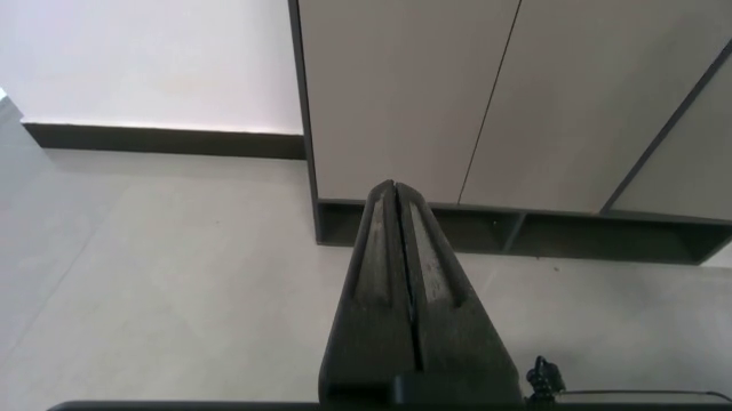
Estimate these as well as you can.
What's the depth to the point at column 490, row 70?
352 mm
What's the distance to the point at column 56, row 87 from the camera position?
606 mm
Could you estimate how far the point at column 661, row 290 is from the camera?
550 mm
